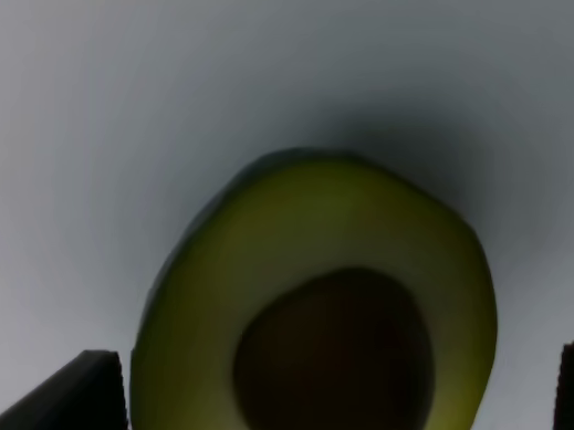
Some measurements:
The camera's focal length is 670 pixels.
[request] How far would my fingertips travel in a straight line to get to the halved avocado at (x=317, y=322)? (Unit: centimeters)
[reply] Around 2.4 centimeters, I'd say.
